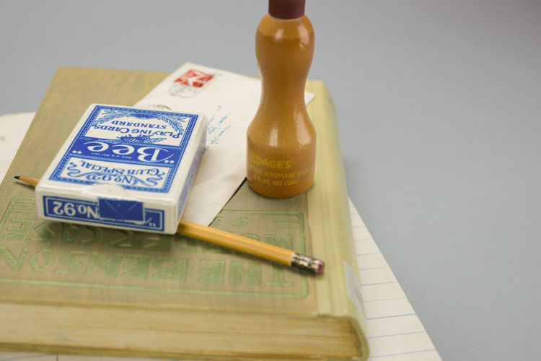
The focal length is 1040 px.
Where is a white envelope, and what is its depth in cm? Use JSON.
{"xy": [221, 129], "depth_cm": 63.7}
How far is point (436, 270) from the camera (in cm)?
65.2
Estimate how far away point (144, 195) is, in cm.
52.2
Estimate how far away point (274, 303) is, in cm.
51.3
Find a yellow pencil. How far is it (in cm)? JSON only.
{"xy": [238, 242], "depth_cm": 53.4}
